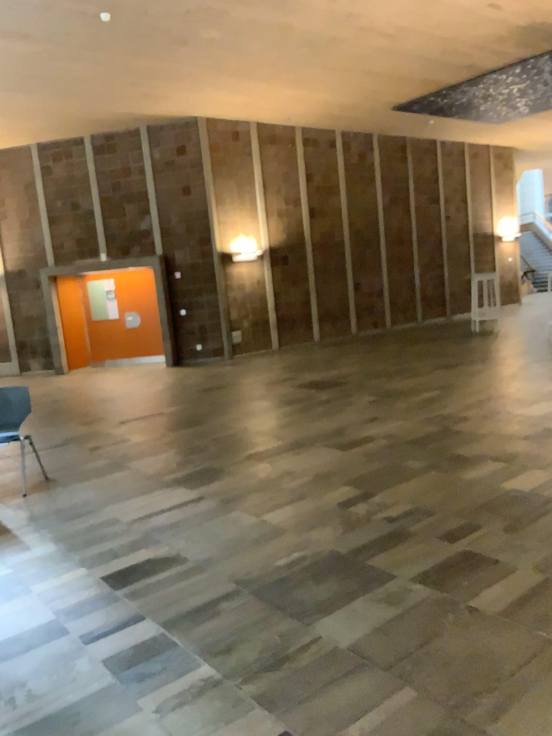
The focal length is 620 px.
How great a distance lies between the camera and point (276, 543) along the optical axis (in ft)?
11.5

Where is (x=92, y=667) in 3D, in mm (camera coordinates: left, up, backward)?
(746, -1213, -2484)

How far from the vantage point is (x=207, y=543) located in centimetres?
357

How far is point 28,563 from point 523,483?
10.1 ft

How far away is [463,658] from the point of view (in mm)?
2326

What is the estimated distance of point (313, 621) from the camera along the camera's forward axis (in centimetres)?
267

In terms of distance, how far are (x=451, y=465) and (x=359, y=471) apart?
670 mm

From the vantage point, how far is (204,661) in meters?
2.45

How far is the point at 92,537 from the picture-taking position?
3811mm

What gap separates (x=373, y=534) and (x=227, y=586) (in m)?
0.92

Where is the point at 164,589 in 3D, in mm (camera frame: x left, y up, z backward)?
(563, -1112, -3066)

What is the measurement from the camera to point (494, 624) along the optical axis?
99.4 inches

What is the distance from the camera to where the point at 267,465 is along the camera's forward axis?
4.92m

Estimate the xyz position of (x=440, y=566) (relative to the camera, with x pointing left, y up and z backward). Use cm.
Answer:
(-80, -99, -304)

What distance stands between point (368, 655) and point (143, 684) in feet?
2.84

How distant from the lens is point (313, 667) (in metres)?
2.36
